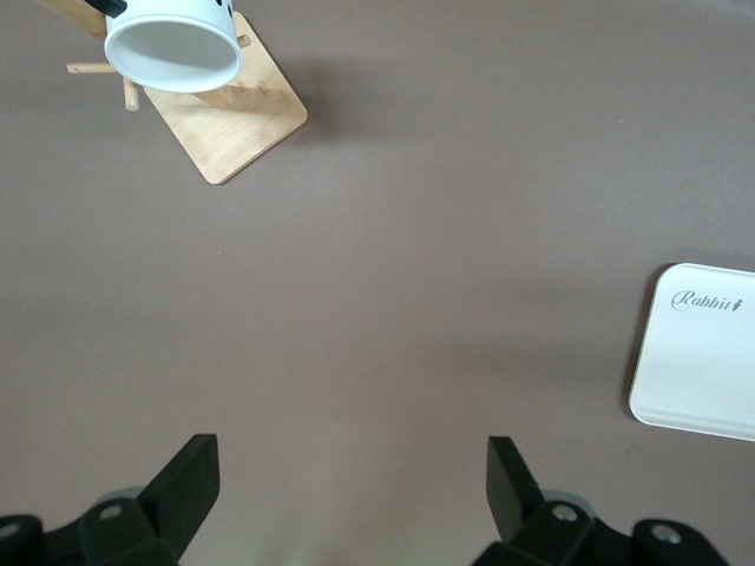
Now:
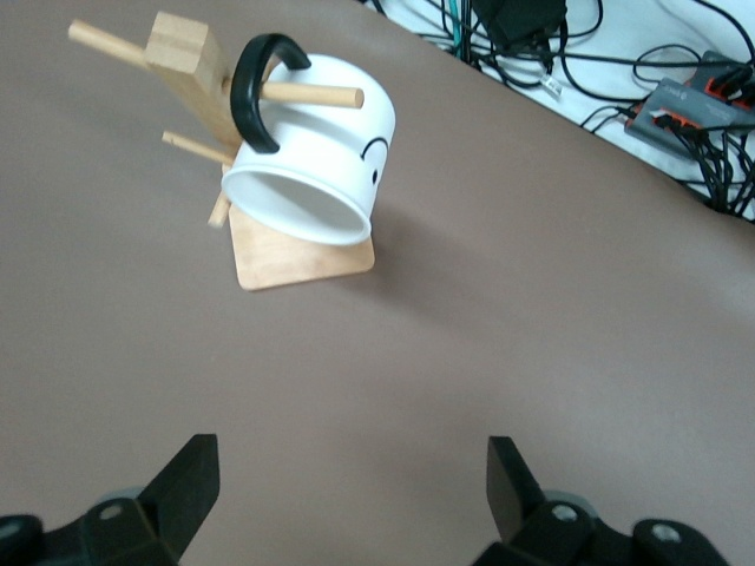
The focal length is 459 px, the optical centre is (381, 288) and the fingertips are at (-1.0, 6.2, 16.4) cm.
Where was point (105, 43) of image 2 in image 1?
out of view
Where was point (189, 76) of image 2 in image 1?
out of view
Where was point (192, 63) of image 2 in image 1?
out of view
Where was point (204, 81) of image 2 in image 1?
out of view
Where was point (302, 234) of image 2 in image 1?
[202, 87]
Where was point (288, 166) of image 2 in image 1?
[139, 14]
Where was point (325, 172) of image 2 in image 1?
[168, 7]
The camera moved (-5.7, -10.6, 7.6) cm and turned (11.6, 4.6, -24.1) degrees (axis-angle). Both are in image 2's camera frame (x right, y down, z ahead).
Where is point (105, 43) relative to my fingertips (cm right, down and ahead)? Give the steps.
In image 1: out of view, so can't triangulate
Estimated depth ~ 22.1 cm
Right of the camera ~ -13.4 cm
Down from the camera ~ -12.0 cm
Offset = (right, down, depth) - fingertips = (-13.4, -12.0, 22.1) - (-1.0, 6.2, 16.4) = (-12.4, -18.2, 5.7) cm
Would closing now pinch that exact spot? no
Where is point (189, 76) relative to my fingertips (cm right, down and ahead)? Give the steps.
In image 1: out of view, so can't triangulate
Estimated depth ~ 21.1 cm
Right of the camera ~ -8.9 cm
Down from the camera ~ -9.9 cm
Offset = (right, down, depth) - fingertips = (-8.9, -9.9, 21.1) - (-1.0, 6.2, 16.4) = (-7.9, -16.1, 4.7) cm
Would closing now pinch that exact spot? no
